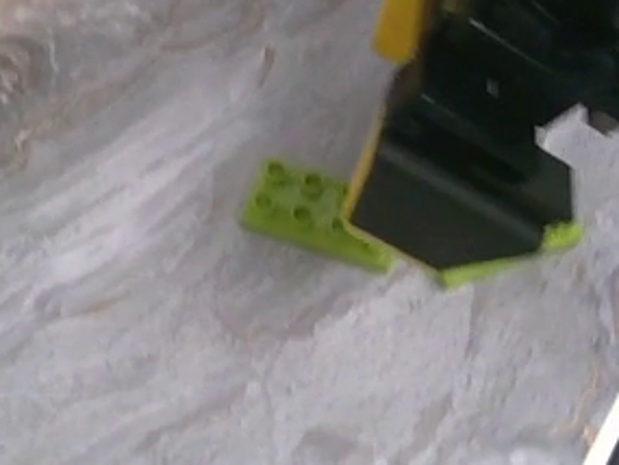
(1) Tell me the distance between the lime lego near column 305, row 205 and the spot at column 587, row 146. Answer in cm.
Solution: Approx. 13.6 centimeters
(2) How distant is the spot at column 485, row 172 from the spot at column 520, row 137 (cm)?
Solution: Approx. 1.3 centimeters
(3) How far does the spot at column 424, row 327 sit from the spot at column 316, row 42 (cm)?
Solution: Approx. 14.5 centimeters
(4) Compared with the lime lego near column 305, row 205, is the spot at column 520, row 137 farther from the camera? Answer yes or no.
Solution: No
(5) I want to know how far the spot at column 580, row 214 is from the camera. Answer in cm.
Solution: Approx. 37.6 centimeters
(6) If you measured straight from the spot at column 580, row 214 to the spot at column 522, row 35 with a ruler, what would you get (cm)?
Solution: Approx. 16.5 centimeters
